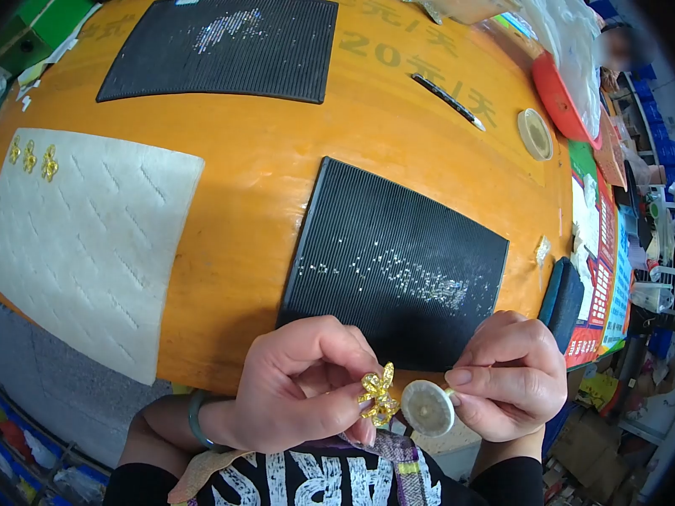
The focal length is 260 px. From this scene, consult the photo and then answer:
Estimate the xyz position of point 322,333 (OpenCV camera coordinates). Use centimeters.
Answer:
(-0.7, 3.8, 11.8)

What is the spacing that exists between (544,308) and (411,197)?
243 mm

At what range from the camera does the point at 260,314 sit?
17.0 cm

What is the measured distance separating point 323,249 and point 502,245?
180mm

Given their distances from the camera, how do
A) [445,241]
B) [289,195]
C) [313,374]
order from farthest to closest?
[445,241] → [289,195] → [313,374]

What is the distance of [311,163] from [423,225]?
0.319 ft

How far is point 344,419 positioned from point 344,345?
1.40 inches

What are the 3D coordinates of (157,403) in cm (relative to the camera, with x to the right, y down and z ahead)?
(-20.1, 16.9, 20.3)

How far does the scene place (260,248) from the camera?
0.550 ft

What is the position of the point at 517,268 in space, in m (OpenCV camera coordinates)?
(0.200, 0.015, 0.238)

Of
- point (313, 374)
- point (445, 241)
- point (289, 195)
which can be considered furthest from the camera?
point (445, 241)

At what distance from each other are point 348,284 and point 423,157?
0.123 metres

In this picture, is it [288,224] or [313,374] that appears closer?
[313,374]

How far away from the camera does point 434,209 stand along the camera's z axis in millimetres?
200

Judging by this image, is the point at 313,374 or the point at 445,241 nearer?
the point at 313,374

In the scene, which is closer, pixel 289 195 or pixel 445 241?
pixel 289 195

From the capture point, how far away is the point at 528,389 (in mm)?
84

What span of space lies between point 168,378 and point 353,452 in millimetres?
162

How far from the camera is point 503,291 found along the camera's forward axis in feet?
0.765

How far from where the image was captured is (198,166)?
142 mm

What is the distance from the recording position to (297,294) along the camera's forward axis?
0.562 feet

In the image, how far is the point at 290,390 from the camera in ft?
0.393

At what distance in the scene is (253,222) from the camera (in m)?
0.165
